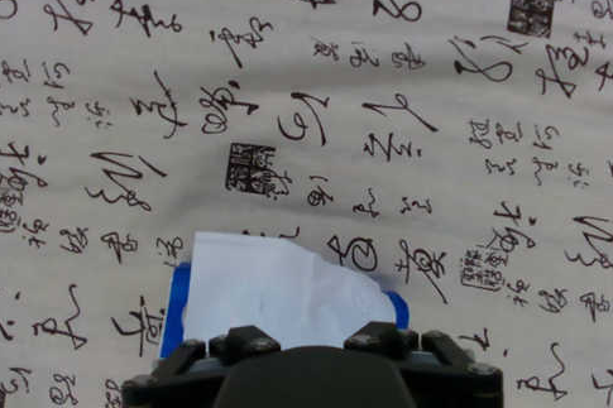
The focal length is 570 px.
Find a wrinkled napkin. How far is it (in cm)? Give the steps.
Position in the image: (273, 294)
Endpoints: (189, 283), (393, 306)
Size in pixels = √((393 − 189)² + (306 − 283)²) = 205 px
Real size ≈ 11.6 cm
Depth = focal length × real size / size in pixels = 570 × 11.6 / 205 = 32.3 cm
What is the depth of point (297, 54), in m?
0.361
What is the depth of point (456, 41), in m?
0.368
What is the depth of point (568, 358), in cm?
38.2
